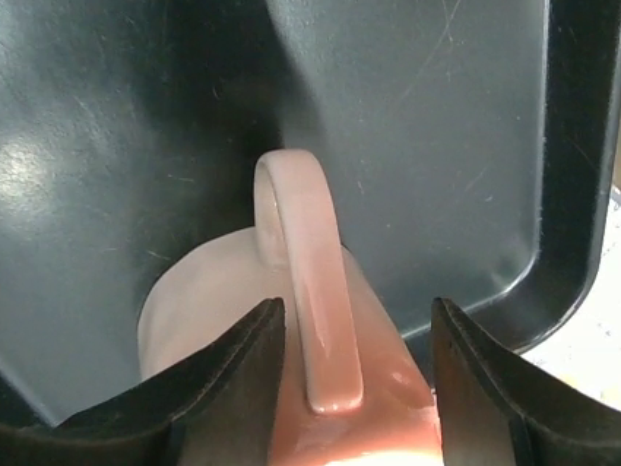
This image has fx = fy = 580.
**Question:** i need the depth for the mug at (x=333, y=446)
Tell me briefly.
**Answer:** About 13.4 cm from the camera.

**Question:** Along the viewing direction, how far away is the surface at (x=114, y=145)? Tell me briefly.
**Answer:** The depth is 16.9 cm.

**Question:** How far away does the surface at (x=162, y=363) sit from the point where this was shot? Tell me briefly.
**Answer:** The surface at (x=162, y=363) sits about 17.0 cm away.

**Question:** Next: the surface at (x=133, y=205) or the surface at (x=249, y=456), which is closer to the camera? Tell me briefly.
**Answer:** It looks like the surface at (x=249, y=456) is nearer.

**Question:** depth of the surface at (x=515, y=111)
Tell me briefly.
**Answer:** Depth: 20.4 cm.

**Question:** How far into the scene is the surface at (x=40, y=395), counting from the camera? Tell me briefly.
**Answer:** It's about 21.2 cm away.

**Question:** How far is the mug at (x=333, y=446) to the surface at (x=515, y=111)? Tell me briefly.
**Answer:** I get 13.6 cm.

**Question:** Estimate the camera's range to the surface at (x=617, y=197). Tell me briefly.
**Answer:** The depth is 23.4 cm.

